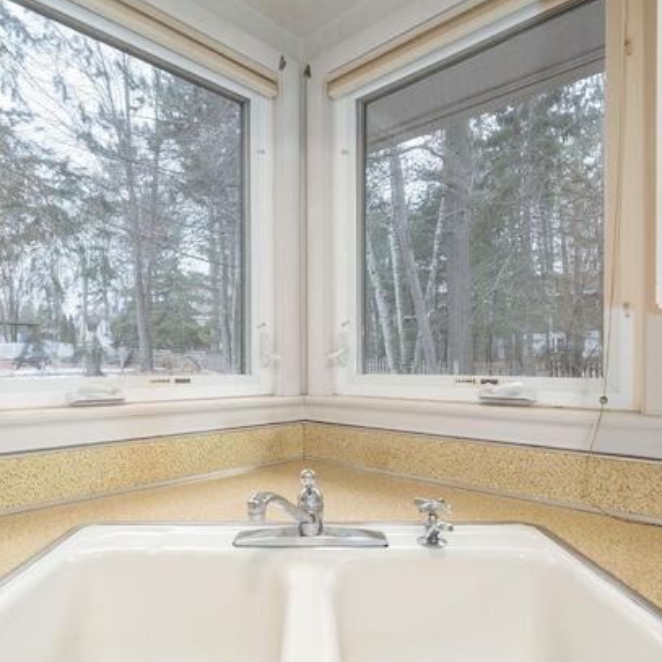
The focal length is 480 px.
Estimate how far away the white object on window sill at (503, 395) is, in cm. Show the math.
Endpoints: (477, 394), (537, 394)
Physical span ≈ 15.3 cm
Span in pixels = 537 − 477 = 60 px
Distance = focal length × physical span ÷ span in pixels = 480 × 15.3 ÷ 60 = 122.4 cm
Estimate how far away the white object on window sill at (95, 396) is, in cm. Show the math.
Endpoints: (65, 396), (124, 396)
Physical span ≈ 14.8 cm
Span in pixels = 124 − 65 = 59 px
Distance = focal length × physical span ÷ span in pixels = 480 × 14.8 ÷ 59 = 120.4 cm
